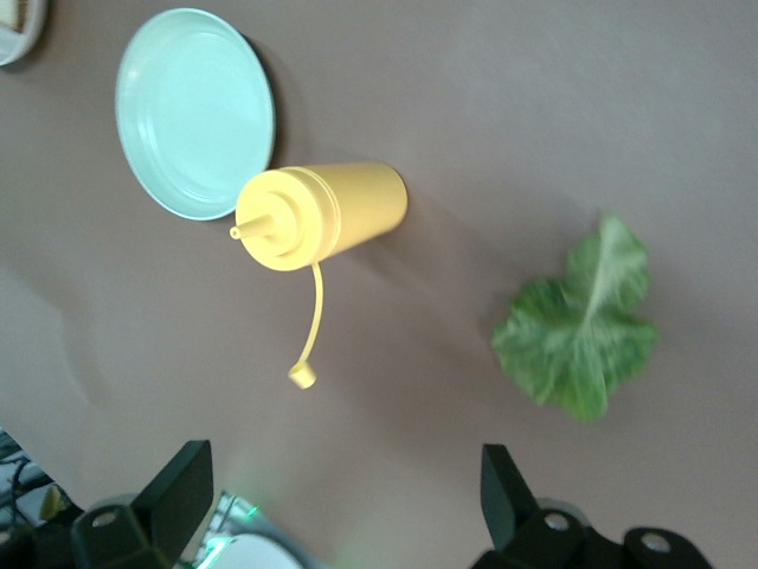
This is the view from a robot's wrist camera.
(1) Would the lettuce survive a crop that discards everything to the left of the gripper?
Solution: Yes
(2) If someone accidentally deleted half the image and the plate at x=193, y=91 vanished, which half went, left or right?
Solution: Left
